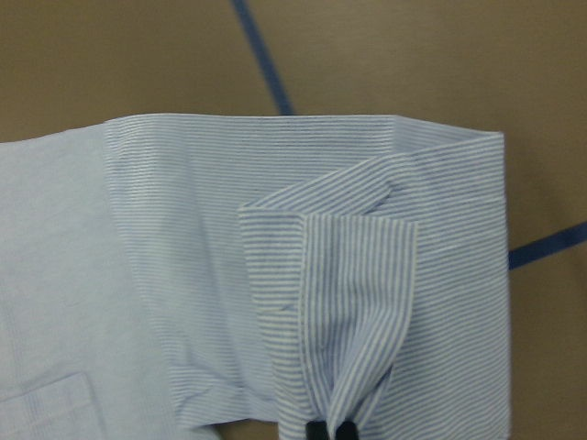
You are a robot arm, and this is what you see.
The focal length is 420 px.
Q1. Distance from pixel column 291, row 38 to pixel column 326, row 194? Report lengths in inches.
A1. about 5.5 inches

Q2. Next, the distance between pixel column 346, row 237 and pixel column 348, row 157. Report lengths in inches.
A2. about 4.2 inches

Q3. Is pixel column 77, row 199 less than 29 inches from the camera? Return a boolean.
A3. true

